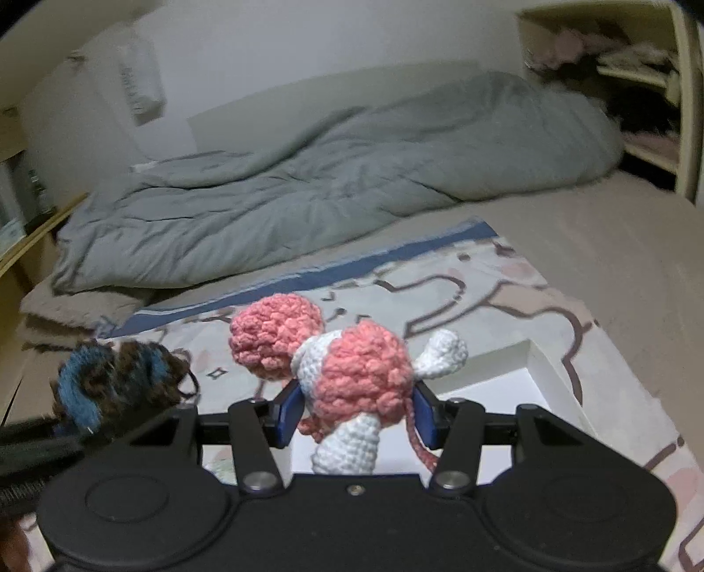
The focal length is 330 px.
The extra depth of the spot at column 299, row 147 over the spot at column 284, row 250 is 213 mm.
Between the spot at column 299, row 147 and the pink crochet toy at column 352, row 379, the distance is 1017 mm.
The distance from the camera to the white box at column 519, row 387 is 351 mm.
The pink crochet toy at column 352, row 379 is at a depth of 118 mm.
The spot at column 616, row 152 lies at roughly 709 mm from the camera.
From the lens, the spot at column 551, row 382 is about 311 mm away.
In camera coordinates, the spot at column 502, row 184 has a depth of 748 mm.
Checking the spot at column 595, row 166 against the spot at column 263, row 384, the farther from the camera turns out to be the spot at column 595, row 166.
